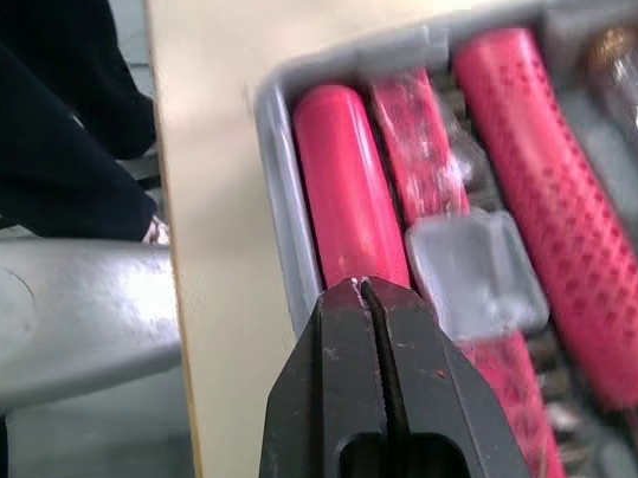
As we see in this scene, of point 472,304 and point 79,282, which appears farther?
point 79,282

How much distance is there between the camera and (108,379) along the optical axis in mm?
265

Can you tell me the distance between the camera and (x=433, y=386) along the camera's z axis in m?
0.061

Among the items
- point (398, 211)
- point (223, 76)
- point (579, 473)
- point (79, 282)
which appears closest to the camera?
point (579, 473)

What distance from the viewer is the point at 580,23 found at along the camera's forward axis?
13.3 cm

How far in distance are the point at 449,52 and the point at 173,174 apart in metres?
0.098

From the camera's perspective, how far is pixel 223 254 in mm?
147

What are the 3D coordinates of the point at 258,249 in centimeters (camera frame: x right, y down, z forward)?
(-1.9, 0.3, 14.4)

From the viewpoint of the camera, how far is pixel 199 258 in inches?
5.84

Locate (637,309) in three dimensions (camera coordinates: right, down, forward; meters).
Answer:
(0.072, 0.016, 0.103)

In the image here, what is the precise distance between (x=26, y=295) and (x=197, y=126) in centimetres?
15.3

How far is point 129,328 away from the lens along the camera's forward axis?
0.909 feet

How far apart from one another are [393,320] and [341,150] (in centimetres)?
6.5

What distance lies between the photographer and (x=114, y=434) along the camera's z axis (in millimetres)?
778

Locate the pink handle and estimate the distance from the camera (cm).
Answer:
(349, 185), 12.2 cm

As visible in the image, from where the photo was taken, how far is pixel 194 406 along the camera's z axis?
0.133 m

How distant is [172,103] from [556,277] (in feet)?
0.466

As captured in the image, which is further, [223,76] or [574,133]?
[223,76]
